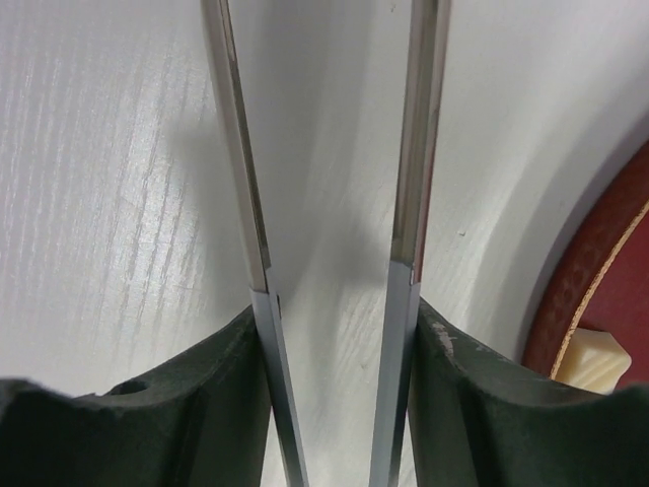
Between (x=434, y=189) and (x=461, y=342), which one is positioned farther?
(x=434, y=189)

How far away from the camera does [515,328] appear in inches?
6.75

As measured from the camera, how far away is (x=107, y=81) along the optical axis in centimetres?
12.1

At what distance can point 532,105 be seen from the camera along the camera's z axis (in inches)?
5.51

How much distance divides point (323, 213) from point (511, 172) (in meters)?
0.066

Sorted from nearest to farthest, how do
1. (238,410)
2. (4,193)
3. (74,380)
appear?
1. (238,410)
2. (4,193)
3. (74,380)

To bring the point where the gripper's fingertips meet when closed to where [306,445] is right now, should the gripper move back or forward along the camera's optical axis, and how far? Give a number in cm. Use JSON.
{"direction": "forward", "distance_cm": 2.7}

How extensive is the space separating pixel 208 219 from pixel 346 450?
112 millimetres

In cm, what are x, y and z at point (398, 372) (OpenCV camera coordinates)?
(2.1, 3.8, 12.6)

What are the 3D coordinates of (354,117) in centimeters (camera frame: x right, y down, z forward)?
(0.9, -3.8, 13.3)

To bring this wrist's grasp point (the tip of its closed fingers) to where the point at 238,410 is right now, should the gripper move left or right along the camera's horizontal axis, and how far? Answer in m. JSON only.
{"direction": "left", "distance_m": 0.023}

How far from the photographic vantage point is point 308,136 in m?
0.133

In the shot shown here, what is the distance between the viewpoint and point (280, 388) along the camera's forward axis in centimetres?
13.4

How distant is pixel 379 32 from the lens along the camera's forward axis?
0.413ft

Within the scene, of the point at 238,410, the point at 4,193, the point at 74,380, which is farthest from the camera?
the point at 74,380

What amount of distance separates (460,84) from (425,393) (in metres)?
0.092

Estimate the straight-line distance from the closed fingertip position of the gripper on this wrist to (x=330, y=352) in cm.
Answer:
2.5

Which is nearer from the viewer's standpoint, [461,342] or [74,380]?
[461,342]

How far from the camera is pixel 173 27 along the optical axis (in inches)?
4.66

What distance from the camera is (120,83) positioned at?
12.1cm

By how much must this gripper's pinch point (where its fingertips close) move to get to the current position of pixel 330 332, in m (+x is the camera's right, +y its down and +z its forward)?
(-0.003, 0.013, 0.010)

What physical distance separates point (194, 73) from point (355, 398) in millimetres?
128

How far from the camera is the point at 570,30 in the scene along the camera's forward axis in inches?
5.24

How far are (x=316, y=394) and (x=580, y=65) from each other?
0.481 ft

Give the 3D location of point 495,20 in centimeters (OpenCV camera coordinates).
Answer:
(5.1, -6.7, 12.9)

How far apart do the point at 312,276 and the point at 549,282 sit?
9.2cm

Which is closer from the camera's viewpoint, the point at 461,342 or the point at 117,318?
the point at 461,342
